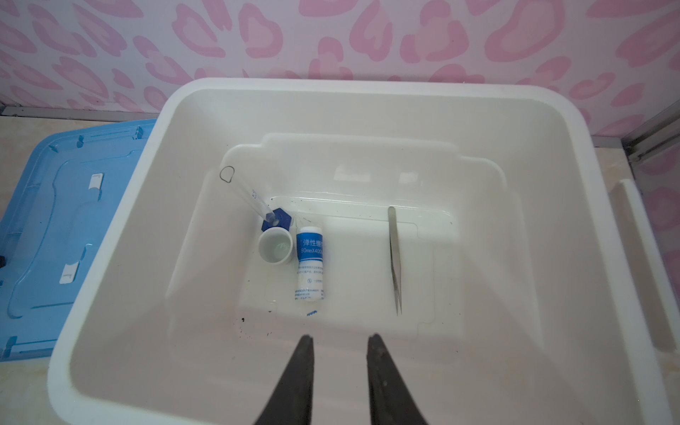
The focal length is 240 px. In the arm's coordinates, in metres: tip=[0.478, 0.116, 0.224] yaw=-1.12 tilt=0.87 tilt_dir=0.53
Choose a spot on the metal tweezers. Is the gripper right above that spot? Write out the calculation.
Metal tweezers: pixel (395, 259)
Going straight down, the gripper lands at: (351, 330)
Offset right in the image ≈ 0.059 m
Offset up in the image ≈ 0.079 m
Image right, in the arm's axes = (cos(yaw), sin(yaw)) = (cos(-1.12), sin(-1.12)) = (0.436, -0.900)
Image up, in the arm's axes = (-sin(yaw), cos(yaw)) = (0.900, 0.436)
Move = offset right * image right + offset up * image up = 0.059 * (0.436, -0.900) + 0.079 * (0.900, 0.436) = (0.097, -0.019) m
Goal = tip + move = (0.478, 0.116) + (0.097, -0.019) = (0.575, 0.097) m
Distance to move = sqrt(0.097^2 + (-0.019)^2) = 0.099 m
Lined up (within 0.02 m)? 0.099 >= 0.02, so no
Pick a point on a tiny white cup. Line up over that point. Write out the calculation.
Tiny white cup: pixel (275, 242)
Going straight down, the gripper lands at: (351, 330)
Offset right in the image ≈ -0.093 m
Offset up in the image ≈ 0.096 m
Image right, in the arm's axes = (cos(yaw), sin(yaw)) = (cos(-1.12), sin(-1.12)) = (0.436, -0.900)
Image up, in the arm's axes = (-sin(yaw), cos(yaw)) = (0.900, 0.436)
Move = offset right * image right + offset up * image up = -0.093 * (0.436, -0.900) + 0.096 * (0.900, 0.436) = (0.046, 0.126) m
Goal = tip + move = (0.478, 0.116) + (0.046, 0.126) = (0.524, 0.242) m
Distance to move = sqrt(0.046^2 + 0.126^2) = 0.134 m
Already lined up (within 0.02 m)? 0.134 >= 0.02, so no
